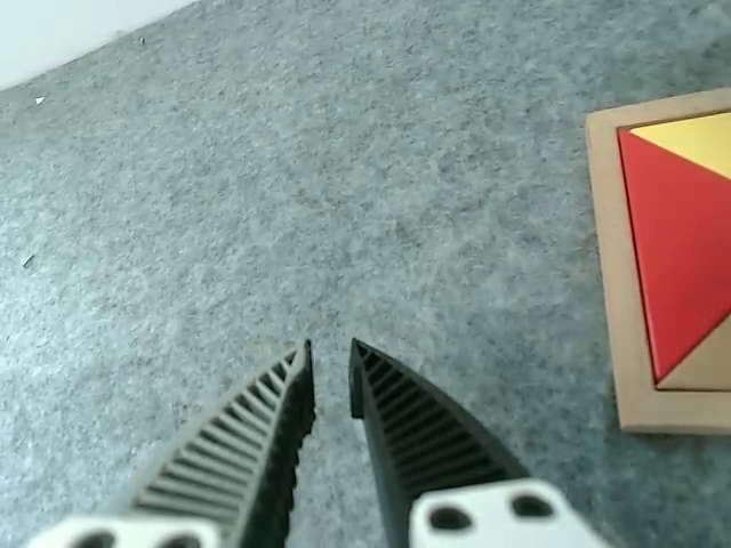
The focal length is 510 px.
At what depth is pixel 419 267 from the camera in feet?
0.69

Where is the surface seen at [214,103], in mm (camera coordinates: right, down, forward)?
(-98, -113, 337)

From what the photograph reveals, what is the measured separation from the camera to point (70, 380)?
26.0cm

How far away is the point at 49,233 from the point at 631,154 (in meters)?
0.33

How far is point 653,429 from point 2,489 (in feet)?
0.91

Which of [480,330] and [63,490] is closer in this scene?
[480,330]

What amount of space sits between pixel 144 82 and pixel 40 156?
0.10 m

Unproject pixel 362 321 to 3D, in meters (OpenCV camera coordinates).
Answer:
(-0.001, 0.018, 0.209)

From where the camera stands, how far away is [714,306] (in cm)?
15.6

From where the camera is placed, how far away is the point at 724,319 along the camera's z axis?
0.508ft

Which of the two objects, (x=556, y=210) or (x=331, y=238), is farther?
(x=331, y=238)

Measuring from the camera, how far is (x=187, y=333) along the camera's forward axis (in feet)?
0.80

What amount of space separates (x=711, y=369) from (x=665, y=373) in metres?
0.01

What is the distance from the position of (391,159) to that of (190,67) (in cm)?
20.8

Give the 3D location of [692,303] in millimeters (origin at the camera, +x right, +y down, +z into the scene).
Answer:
(101, 8, 159)

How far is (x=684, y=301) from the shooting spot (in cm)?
15.9

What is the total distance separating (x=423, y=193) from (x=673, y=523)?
149mm

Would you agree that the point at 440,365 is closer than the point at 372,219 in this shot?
Yes

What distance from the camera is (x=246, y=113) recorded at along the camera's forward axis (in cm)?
31.7

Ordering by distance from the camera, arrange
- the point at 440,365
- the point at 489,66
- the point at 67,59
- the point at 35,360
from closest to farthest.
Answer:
the point at 440,365 < the point at 489,66 < the point at 35,360 < the point at 67,59

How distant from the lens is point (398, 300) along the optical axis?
0.21m

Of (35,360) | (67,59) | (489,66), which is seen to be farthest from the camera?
(67,59)

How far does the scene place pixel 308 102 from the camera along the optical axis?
298mm
